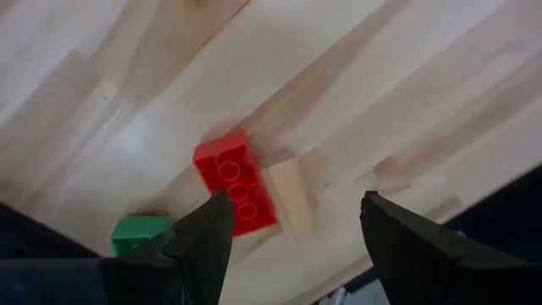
If objects in the photo were listed from top to bottom, which of the green block located at (138, 228) or the red block located at (224, 162) would come earlier?
the red block
Tap the red block located at (224, 162) on its right side, camera view. Does the red block located at (224, 162) end up closer or farther, relative to the green block located at (138, 228)?
closer
Turning the picture a quarter turn counterclockwise, is the red block located at (224, 162) then above or below the green block located at (138, 228)?
above
